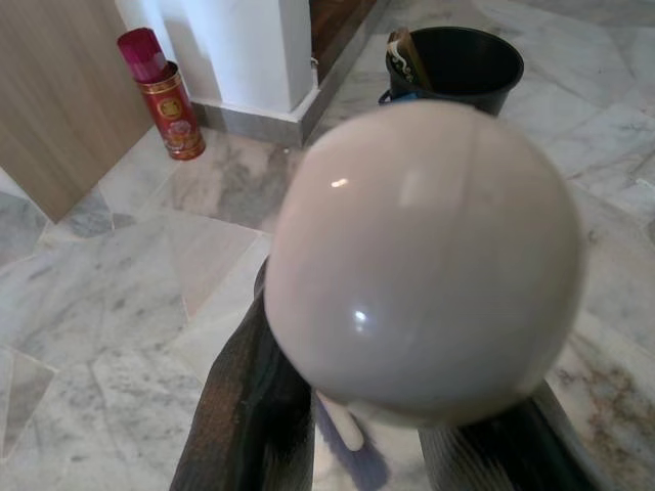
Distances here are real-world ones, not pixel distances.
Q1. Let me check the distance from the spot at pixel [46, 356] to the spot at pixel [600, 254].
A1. 1202 millimetres.

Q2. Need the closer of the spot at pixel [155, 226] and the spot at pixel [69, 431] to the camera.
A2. The spot at pixel [69, 431].

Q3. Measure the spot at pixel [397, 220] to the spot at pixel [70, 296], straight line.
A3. 1058 millimetres.

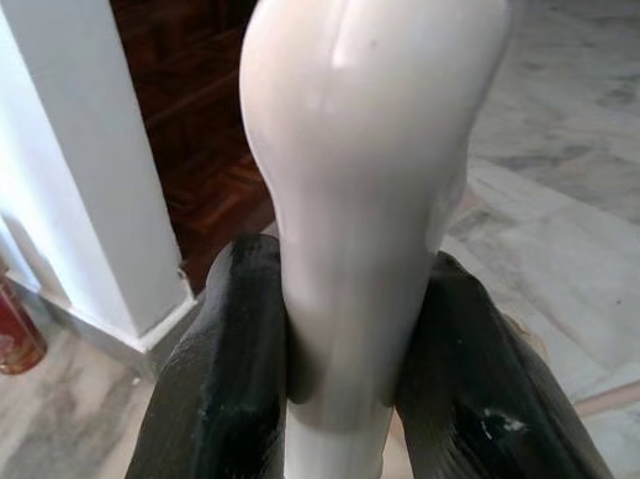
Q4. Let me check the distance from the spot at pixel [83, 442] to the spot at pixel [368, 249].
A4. 1041 millimetres.

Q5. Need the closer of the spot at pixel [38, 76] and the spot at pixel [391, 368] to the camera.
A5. The spot at pixel [391, 368].

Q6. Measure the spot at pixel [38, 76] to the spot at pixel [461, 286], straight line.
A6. 717 millimetres.

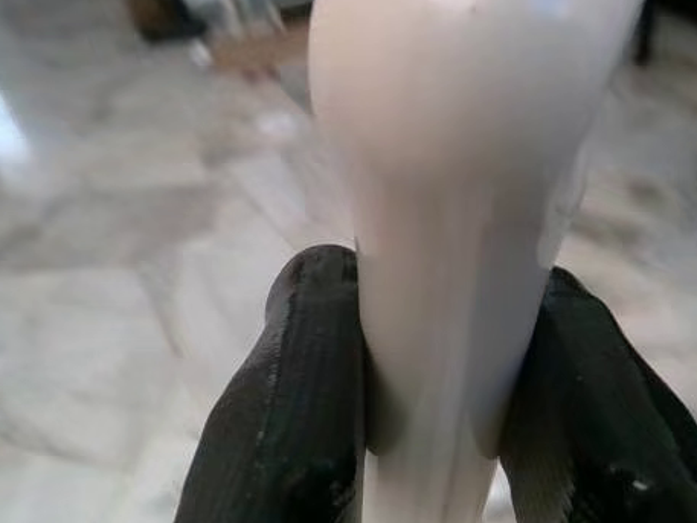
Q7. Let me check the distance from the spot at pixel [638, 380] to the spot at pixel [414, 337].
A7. 25 millimetres.

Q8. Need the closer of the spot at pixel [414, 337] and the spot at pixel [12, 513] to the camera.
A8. The spot at pixel [414, 337].

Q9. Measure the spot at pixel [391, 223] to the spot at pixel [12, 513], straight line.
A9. 1111 millimetres.

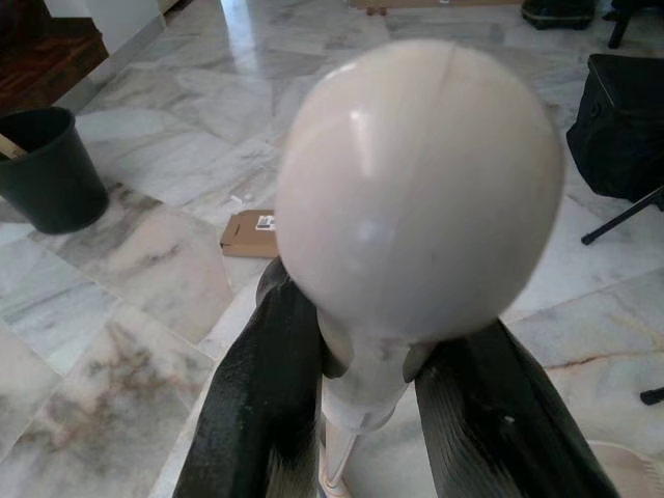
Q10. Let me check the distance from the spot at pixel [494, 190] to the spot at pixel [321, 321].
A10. 37 millimetres.

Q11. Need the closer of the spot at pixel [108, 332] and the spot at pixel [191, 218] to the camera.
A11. The spot at pixel [108, 332].

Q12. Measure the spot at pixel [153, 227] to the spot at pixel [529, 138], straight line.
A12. 1302 millimetres.

